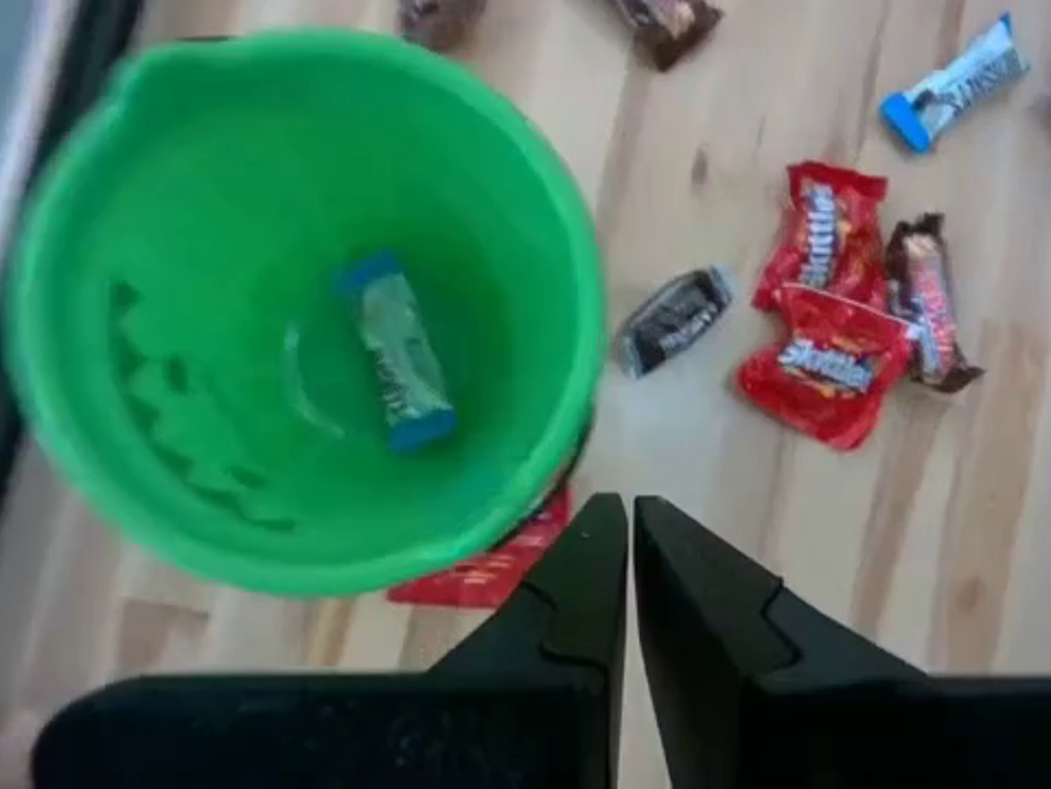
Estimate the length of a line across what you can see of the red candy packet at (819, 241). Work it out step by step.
True size ≈ 6.3 cm
Edges: (819, 163), (819, 288)
Apparent size = 288 - 163 = 125 px
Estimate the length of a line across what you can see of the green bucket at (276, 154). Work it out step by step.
True size ≈ 17.0 cm
Edges: (5, 312), (603, 312)
Apparent size = 603 - 5 = 598 px
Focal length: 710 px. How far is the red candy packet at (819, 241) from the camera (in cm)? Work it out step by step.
Distance from the camera = focal length · true size / apparent size = 710 · 6.3 / 125 = 35.8 cm
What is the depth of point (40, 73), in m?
0.313
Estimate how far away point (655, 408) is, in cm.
35.6
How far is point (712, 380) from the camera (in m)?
0.361
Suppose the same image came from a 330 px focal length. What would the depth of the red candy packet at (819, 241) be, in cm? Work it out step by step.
Distance from the camera = focal length · true size / apparent size = 330 · 6.3 / 125 = 16.6 cm
